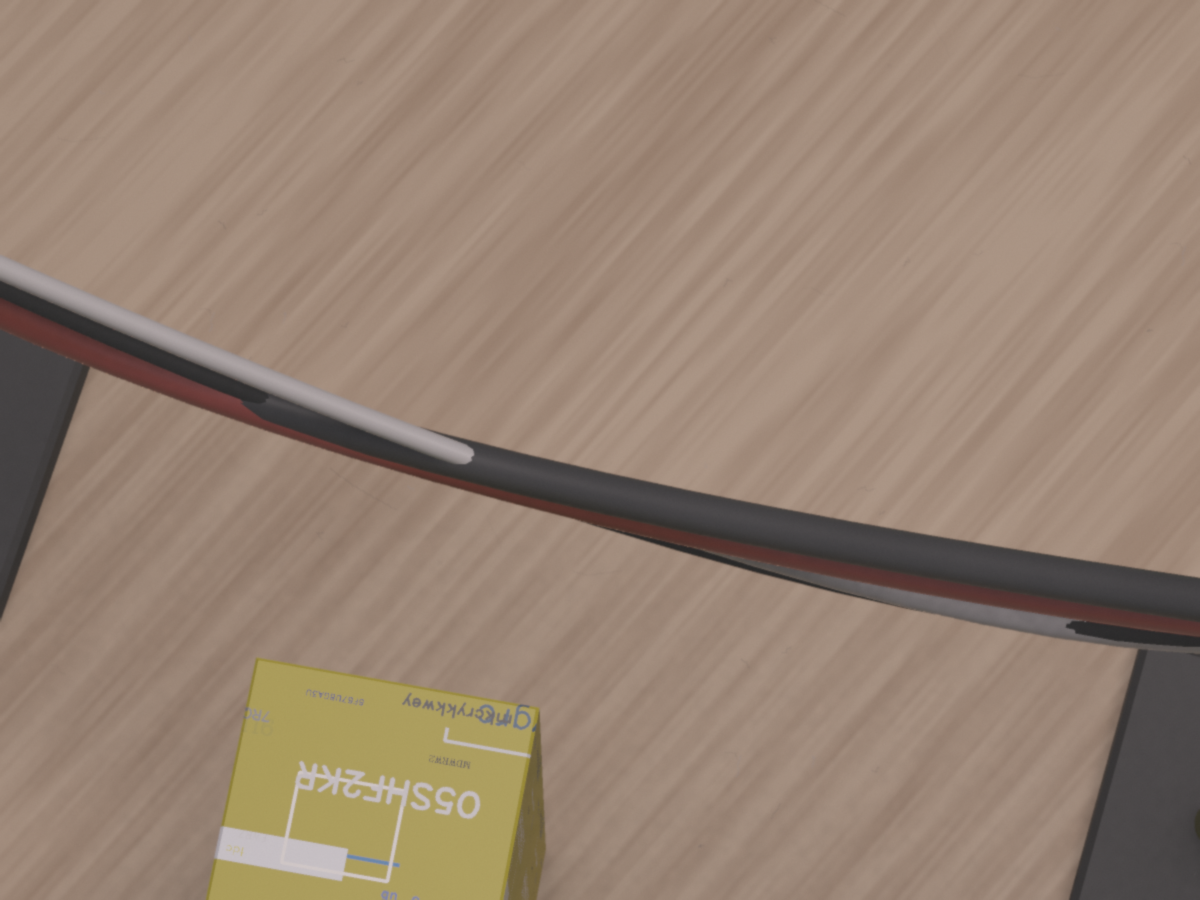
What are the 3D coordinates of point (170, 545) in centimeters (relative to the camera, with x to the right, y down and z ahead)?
(-12.4, 2.7, 122.2)

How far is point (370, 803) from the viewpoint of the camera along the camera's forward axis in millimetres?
1012

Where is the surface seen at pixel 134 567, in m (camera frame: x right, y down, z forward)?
(-0.134, 0.034, 1.220)

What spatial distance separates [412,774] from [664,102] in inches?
12.27

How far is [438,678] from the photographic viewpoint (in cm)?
121.2

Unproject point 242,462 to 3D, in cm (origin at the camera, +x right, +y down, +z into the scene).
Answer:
(-10.4, 0.4, 122.9)

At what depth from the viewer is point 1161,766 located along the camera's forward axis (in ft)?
3.904

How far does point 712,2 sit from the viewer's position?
126.9cm

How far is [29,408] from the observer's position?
1218 mm

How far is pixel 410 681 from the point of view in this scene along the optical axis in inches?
47.69

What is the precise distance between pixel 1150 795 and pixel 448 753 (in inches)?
10.14

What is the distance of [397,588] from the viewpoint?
1219 mm

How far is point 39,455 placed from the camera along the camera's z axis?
1214 mm

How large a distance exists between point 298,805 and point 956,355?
1.011 ft

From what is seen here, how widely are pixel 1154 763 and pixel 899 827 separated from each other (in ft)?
0.243

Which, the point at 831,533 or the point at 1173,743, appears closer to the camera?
the point at 831,533

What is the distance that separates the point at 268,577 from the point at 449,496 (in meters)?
0.057

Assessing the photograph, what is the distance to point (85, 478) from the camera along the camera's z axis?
1227 millimetres

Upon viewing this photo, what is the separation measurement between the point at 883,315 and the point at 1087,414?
66mm

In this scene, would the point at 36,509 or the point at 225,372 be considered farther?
the point at 36,509

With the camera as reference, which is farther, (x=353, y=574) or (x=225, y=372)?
(x=353, y=574)
